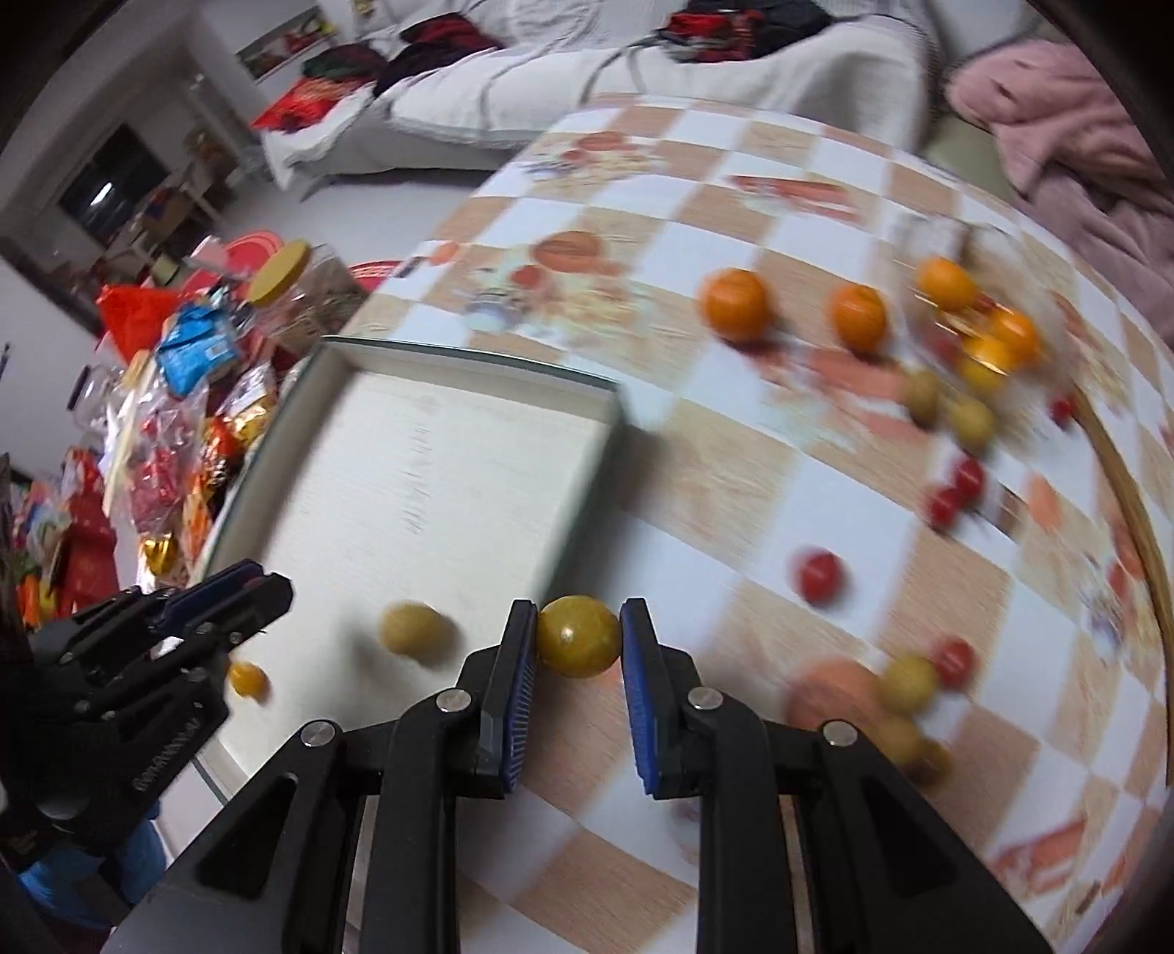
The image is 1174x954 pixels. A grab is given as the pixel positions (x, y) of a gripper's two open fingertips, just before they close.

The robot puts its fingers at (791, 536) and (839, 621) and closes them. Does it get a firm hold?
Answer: Yes

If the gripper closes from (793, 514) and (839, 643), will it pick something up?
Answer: Yes

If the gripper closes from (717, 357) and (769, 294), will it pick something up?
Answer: Yes

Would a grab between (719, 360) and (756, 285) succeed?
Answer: Yes

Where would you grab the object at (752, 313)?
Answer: [[679, 313], [792, 327]]

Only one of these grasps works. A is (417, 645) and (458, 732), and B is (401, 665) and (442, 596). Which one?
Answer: B

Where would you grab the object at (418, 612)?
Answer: [[415, 682], [429, 583]]

